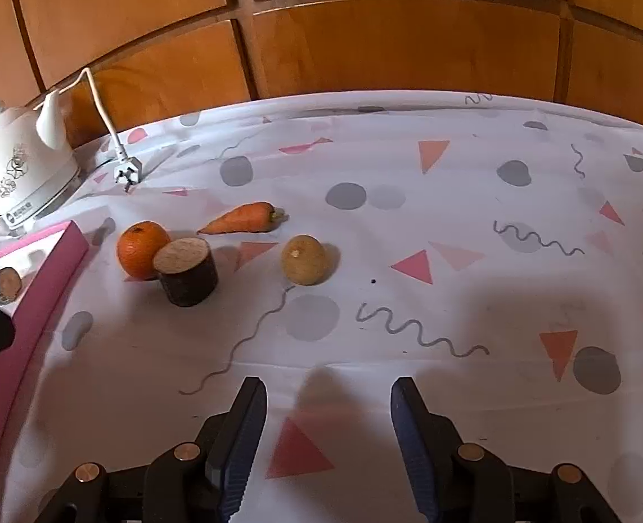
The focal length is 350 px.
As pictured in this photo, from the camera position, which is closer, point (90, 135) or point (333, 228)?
point (333, 228)

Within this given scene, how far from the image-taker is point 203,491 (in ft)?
0.21

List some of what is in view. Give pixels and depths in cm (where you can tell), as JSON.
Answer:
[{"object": "carrot", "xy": [240, 218], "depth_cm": 23.5}, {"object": "tan round fruit", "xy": [306, 252], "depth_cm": 19.0}, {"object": "patterned tablecloth", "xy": [504, 294], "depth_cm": 17.2}, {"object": "dark cut stump", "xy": [187, 272], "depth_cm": 18.3}, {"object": "white teapot-style kettle", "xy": [26, 165]}]

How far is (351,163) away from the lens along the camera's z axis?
0.27 m

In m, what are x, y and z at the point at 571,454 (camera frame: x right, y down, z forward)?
(0.106, 0.079, 0.100)

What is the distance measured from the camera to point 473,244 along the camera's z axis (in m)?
0.20

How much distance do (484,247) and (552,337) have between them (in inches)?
2.95

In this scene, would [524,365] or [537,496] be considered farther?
[524,365]

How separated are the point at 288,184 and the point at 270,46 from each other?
21.8 cm

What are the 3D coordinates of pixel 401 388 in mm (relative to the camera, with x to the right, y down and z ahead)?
(26, 41, 105)

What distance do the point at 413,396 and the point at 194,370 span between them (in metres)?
0.11

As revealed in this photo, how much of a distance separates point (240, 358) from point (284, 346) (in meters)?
0.02

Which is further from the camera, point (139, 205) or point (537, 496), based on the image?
point (139, 205)

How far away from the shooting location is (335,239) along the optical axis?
225 millimetres

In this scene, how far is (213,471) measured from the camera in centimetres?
6.7

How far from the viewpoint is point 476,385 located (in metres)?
0.14

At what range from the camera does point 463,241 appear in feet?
0.68

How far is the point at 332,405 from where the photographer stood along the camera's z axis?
0.458ft
